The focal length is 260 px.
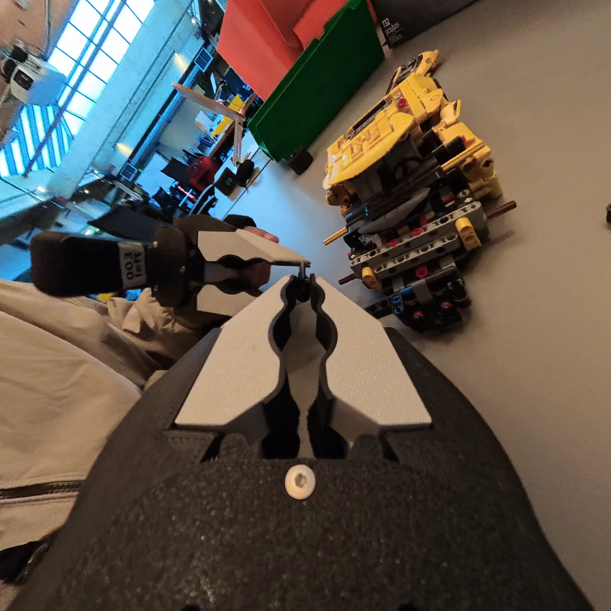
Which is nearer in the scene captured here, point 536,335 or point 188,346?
point 536,335

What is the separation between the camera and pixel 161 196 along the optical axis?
11.709 ft

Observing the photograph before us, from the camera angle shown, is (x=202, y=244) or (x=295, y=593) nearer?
(x=295, y=593)

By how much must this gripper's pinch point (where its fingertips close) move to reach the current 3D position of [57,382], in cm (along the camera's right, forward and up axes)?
(-24.4, 10.0, -9.1)

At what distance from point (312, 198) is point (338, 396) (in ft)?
1.238

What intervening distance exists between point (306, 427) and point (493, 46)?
1.371 feet

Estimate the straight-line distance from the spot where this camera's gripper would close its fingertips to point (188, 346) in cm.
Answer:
28.9

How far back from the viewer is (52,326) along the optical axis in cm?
30.0

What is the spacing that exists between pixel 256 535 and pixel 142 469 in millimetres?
29

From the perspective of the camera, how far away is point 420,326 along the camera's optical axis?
0.155 m

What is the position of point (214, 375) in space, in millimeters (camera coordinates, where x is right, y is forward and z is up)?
(-27, 76, -21)

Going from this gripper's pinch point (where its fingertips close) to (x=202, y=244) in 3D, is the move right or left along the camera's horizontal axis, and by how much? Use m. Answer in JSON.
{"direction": "left", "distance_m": 0.086}

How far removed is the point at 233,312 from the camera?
8.19 inches

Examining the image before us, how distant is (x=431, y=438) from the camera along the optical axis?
0.199ft

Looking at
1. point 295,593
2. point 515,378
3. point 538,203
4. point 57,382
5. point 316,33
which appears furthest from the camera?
point 316,33

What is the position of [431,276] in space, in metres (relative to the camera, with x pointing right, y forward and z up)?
(0.072, 0.146, 0.017)

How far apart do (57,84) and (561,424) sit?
228.15 inches

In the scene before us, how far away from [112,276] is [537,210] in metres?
0.299

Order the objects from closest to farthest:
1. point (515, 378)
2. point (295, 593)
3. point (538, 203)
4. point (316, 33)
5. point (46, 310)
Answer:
1. point (295, 593)
2. point (515, 378)
3. point (538, 203)
4. point (46, 310)
5. point (316, 33)

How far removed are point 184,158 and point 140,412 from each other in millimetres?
5814

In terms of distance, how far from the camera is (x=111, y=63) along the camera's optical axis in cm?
462.9

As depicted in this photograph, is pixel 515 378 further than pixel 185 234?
No

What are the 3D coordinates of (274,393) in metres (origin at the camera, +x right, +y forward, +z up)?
(-0.009, 0.071, -0.024)

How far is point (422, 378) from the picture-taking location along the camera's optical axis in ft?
0.247

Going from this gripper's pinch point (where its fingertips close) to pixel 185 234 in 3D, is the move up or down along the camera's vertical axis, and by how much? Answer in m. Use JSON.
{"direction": "up", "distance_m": 0.047}

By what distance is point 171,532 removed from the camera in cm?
4.3

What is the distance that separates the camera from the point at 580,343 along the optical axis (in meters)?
0.111
